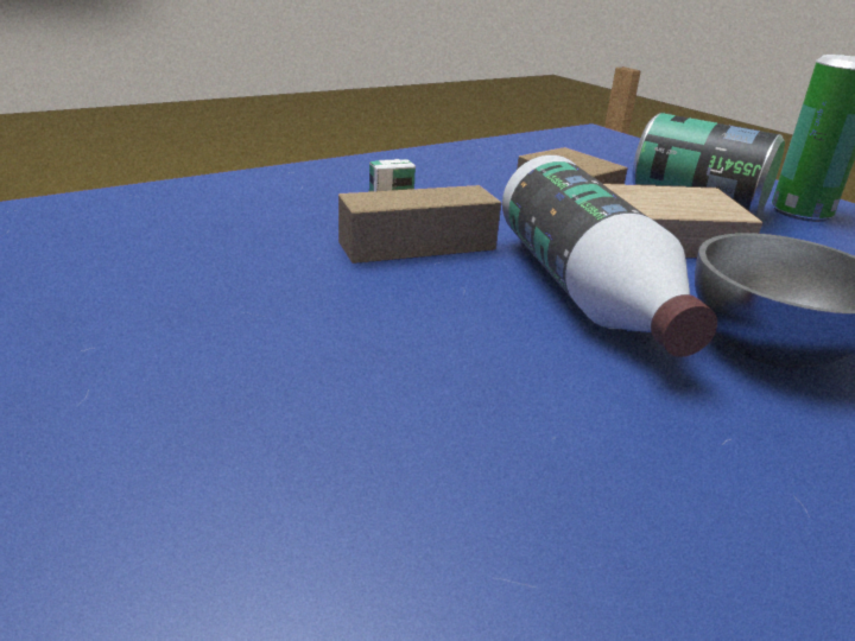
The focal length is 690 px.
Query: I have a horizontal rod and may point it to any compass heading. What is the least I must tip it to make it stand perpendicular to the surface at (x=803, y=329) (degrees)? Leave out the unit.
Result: 8
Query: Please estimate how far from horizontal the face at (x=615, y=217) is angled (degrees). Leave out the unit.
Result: 16
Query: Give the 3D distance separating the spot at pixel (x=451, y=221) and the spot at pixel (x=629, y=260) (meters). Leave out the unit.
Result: 0.151
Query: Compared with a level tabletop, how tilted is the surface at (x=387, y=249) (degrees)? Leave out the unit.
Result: 90
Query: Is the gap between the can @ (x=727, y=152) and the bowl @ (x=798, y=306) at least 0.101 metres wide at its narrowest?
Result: Yep
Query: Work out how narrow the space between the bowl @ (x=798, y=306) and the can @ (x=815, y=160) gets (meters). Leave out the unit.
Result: 0.207
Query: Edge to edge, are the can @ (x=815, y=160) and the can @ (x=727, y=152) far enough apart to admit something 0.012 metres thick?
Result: Nope
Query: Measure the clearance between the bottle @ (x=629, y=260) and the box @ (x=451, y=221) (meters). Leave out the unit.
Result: 0.007
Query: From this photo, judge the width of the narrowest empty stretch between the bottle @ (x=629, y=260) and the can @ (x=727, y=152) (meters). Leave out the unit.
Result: 0.118
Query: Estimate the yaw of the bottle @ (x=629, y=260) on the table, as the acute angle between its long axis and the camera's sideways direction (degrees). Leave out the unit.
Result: 77
